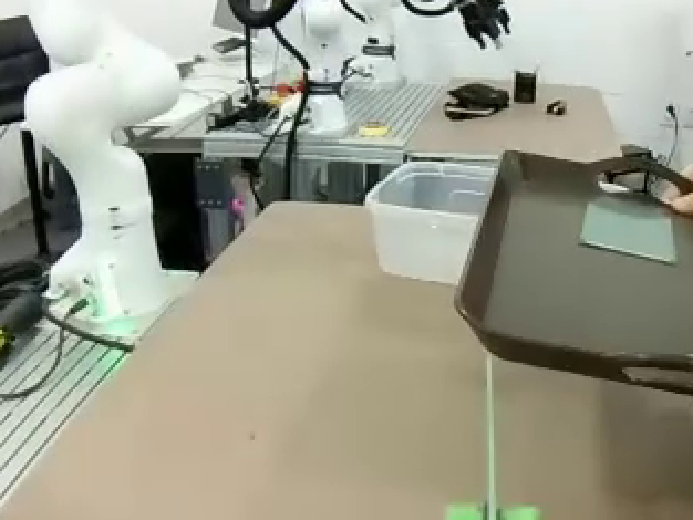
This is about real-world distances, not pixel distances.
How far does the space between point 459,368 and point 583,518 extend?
25.0 centimetres

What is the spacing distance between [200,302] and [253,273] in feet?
0.312

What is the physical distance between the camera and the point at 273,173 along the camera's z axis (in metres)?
2.365

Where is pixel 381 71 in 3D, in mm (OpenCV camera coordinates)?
(117, -694, 2880)

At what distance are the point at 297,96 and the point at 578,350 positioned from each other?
1950 mm

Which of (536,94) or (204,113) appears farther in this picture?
(536,94)

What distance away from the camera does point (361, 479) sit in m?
0.642

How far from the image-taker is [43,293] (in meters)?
1.240

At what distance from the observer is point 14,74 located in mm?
3064

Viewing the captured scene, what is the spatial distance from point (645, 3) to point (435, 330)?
2902 mm

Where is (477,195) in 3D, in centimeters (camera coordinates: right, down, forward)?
(18.1, -9.1, 110.4)

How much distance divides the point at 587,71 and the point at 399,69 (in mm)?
979

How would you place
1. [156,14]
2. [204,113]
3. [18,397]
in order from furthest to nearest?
1. [156,14]
2. [204,113]
3. [18,397]

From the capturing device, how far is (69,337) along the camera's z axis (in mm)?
1173

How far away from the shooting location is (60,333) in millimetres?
1124

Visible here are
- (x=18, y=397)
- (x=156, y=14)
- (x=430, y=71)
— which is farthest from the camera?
(x=156, y=14)

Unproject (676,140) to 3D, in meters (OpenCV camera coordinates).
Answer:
(1.489, -0.575, 3.394)

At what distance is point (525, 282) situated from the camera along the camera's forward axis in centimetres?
54.0

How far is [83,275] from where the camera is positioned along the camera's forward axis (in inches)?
46.92

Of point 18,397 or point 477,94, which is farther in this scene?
point 477,94

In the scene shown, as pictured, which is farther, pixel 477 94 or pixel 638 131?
pixel 638 131

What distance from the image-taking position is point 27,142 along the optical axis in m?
3.099

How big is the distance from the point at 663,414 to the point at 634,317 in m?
0.253
